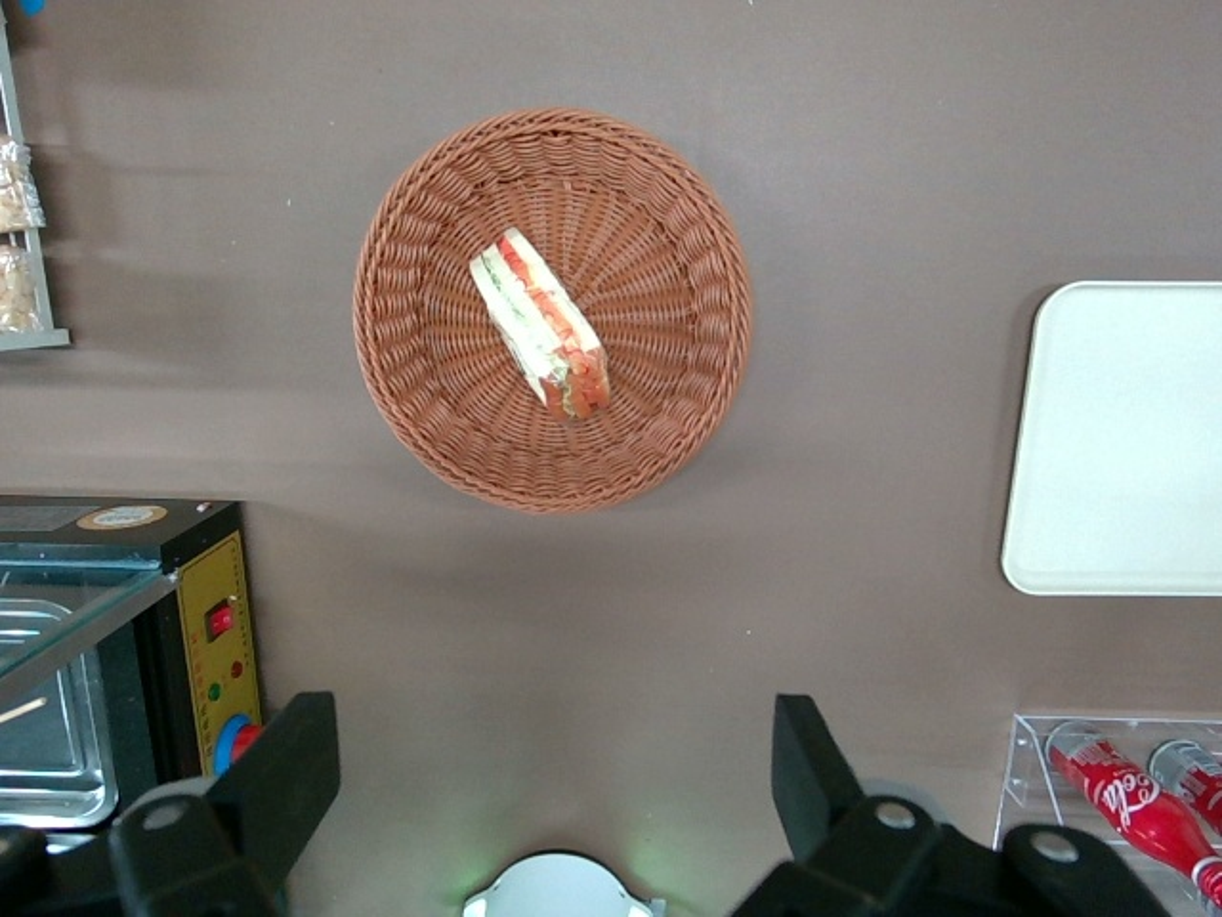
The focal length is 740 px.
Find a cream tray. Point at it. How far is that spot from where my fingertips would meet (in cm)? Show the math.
Where the fingertips would meet: pixel (561, 705), depth ≈ 16.3 cm
Cream tray: pixel (1127, 442), depth ≈ 61.4 cm
Ahead = object depth - fingertip depth = 61.4 - 16.3 = 45.1 cm
Right of the fingertips ≈ 43.9 cm
Down from the fingertips ≈ -7.4 cm
Total distance = sqrt(ahead^2 + right^2 + down^2) = sqrt(45.1^2 + 43.9^2 + (-7.4)^2) = 63.4 cm
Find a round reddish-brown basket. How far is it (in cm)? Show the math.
Position in the image: (421, 381)
Edges: (552, 109), (552, 512)
Apparent size = 512 - 109 = 403 px
Actual size ≈ 28.9 cm
Depth = focal length * actual size / apparent size = 740 * 28.9 / 403 = 53.1 cm
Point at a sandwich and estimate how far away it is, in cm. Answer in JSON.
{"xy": [543, 348], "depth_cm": 48.0}
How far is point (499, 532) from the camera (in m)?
0.646
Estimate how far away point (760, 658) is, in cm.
67.1
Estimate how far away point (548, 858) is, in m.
0.701
